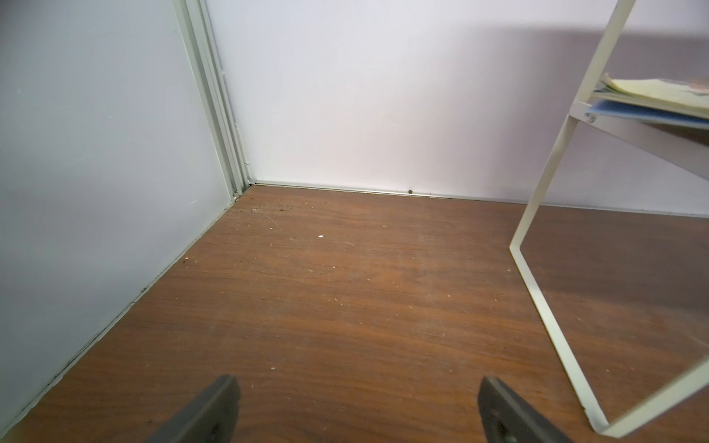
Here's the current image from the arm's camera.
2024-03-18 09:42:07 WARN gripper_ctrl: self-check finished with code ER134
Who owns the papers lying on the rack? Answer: I can't tell from the photo who owns them.
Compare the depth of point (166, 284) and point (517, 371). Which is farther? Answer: point (166, 284)
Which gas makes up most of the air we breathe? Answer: Nitrogen
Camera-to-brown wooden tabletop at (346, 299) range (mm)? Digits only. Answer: 279
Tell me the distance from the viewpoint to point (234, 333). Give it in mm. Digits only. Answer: 247
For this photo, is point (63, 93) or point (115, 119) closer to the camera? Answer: point (63, 93)
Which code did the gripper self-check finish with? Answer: The self-check finished with code ER134.
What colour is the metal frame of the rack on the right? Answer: White
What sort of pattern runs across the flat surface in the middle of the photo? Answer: It has a wood-grain pattern of fine streaks.
